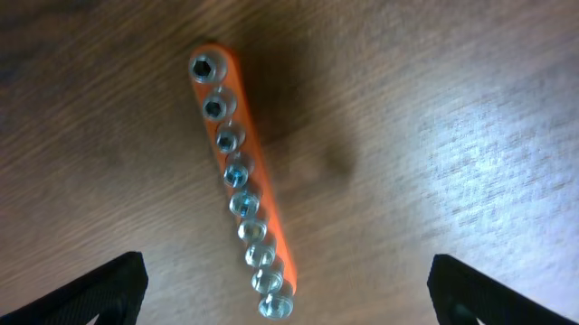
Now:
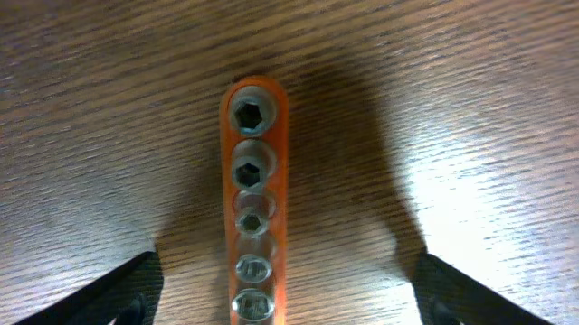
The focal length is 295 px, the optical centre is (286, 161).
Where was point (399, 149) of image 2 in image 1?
[328, 73]
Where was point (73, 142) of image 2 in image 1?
[105, 121]
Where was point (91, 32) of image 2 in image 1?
[98, 40]
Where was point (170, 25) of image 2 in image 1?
[146, 23]
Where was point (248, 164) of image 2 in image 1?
[211, 101]
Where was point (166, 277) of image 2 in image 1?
[191, 209]
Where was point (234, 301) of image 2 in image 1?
[230, 202]
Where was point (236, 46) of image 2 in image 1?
[192, 26]
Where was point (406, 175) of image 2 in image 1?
[342, 96]
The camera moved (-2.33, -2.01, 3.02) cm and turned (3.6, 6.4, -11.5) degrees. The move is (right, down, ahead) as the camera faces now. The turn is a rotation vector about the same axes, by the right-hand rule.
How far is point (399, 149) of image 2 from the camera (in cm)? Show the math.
In image 1: (328, 73)
Lens distortion: small
Corrected for the turn = (328, 73) rotated by (-3.6, -6.4, 11.5) degrees = (309, 100)
Disparity in x = 309 - 399 = -90 px
Pixels from centre = 309 - 286 = 23 px
Depth = (focal length · move right - pixels from centre · move ahead) / disparity = (295 · (-2.33) - 23 · 3.02) / (-90) = (-687.35 - 69.46) / (-90) = -756.81 / (-90) = 8.4 cm
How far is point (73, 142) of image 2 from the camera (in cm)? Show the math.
In image 1: (105, 121)
Lens distortion: small
Corrected for the turn = (105, 121) rotated by (-3.6, -6.4, 11.5) degrees = (70, 96)
Disparity in y = 96 - 142 = -46 px
Pixels from centre = 96 - 161 = -65 px
Depth = (focal length · move down - pixels from centre · move ahead) / disparity = (295 · (-2.01) - (-65) · 3.02) / (-46) = (-592.95 - (-196.3)) / (-46) = -396.65 / (-46) = 8.6 cm
